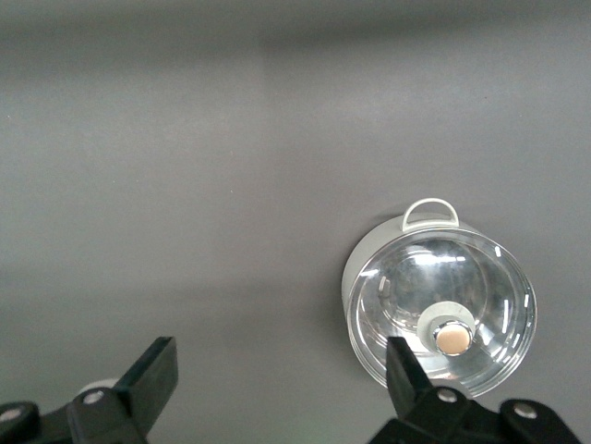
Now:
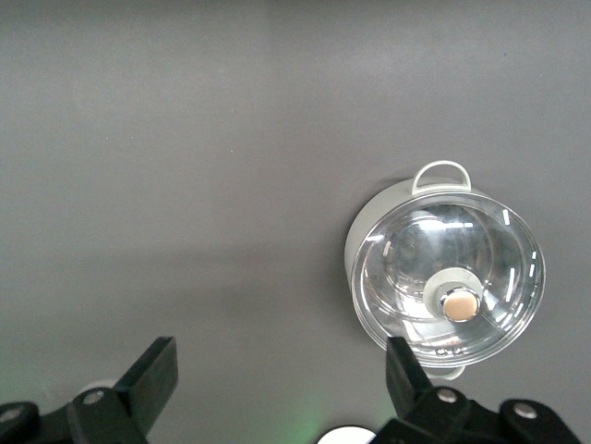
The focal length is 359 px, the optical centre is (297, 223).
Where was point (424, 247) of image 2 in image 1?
[419, 281]
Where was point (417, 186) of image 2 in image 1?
[407, 222]
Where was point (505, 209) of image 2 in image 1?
[493, 243]
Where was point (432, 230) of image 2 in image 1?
[426, 264]
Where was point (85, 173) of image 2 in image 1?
[92, 214]
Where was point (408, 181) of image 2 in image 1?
[400, 218]
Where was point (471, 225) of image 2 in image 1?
[463, 258]
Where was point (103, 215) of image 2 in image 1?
[109, 255]
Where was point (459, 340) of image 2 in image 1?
[456, 375]
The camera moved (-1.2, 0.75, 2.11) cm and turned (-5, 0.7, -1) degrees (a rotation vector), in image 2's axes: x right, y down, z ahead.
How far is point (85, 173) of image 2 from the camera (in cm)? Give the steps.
In image 1: (92, 214)
Lens distortion: small
Without the rotation = (92, 214) rotated by (5, -0.7, 1) degrees = (85, 179)
Shift in y = 179 - 173 = 6 px, too small to triangulate
Depth ≈ 58.4 cm
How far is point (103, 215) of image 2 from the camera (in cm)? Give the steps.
In image 1: (109, 255)
Lens distortion: small
Without the rotation = (109, 255) rotated by (5, -0.7, 1) degrees = (104, 220)
Shift in y = 220 - 215 = 5 px, too small to triangulate
Depth ≈ 59.9 cm
